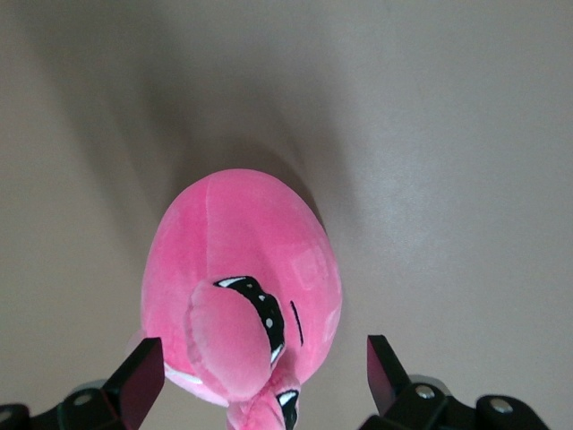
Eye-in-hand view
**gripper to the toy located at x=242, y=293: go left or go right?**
Left.

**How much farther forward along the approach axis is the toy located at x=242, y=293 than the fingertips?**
0.009 meters in the pointing direction.

